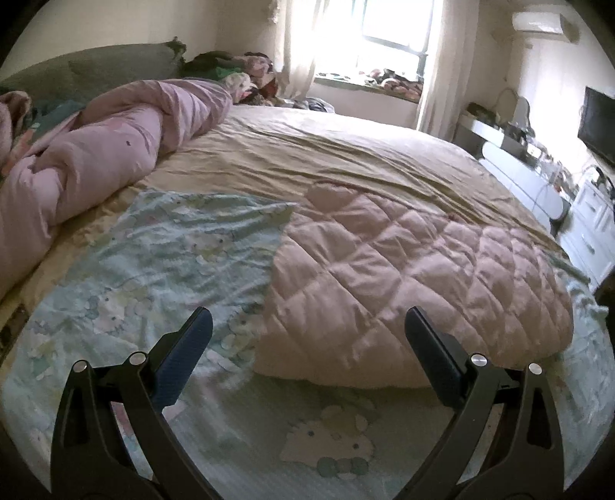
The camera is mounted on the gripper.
- Please estimate how far the surface at (364, 332) lies from the surface at (345, 73). Answer in a sentence.
- The distance separating the surface at (364, 332) and the surface at (345, 73) is roughly 2.954 metres.
- Next, the distance between the surface at (377, 212) and the surface at (178, 245). Answer in a sentence.
- The distance from the surface at (377, 212) to the surface at (178, 245) is 0.331 metres.
- Depth to the surface at (178, 245), please. Answer in a sentence.
- From the lens, the surface at (178, 245) is about 0.371 metres away.
- Depth reading at the surface at (460, 90)? Answer in a sentence.
- The surface at (460, 90) has a depth from the camera of 1.823 metres.
- How far away does the surface at (377, 212) sit from the point where this was shot? Answer in a sentence.
- The depth at the surface at (377, 212) is 0.325 metres.
- For the surface at (345, 73) and the surface at (364, 332), whose distance to the camera is larger? Answer in a sentence.
- In terms of distance to the camera, between the surface at (345, 73) and the surface at (364, 332) the larger belongs to the surface at (345, 73).
- Depth estimate for the surface at (308, 223), please. Answer in a sentence.
- The distance from the camera to the surface at (308, 223) is 0.303 metres.
